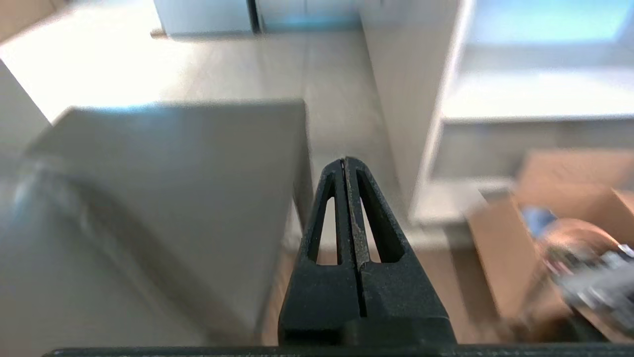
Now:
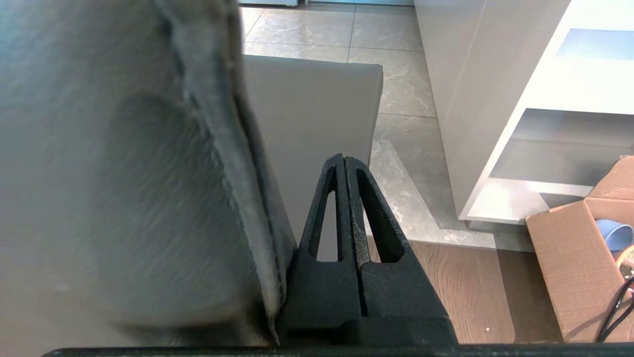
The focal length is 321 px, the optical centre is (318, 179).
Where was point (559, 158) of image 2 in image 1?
[494, 156]
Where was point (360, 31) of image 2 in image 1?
[314, 52]
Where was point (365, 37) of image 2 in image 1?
[319, 57]
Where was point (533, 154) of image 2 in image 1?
[471, 155]
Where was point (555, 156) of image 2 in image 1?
[490, 154]
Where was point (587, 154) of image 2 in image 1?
[517, 150]
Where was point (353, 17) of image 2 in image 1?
[307, 39]
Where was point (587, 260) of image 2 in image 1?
[515, 245]
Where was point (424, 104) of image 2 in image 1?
[376, 116]
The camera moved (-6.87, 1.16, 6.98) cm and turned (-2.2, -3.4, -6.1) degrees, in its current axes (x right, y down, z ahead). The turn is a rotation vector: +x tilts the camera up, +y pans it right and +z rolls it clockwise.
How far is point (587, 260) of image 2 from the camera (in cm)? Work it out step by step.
In image 1: (515, 245)
Lens distortion: small
Corrected for the turn = (515, 245) rotated by (2.2, 3.4, 6.1) degrees = (532, 257)
Parallax in x = 532 − 587 = -55 px
Pixels from centre = 532 − 318 = 214 px
Depth = (focal length × move right − pixels from centre × move ahead) / parallax = (321 × (-6.87) − 214 × 6.98) / (-55) = (-2205.27 − 1493.72) / (-55) = -3698.99 / (-55) = 67.3 cm
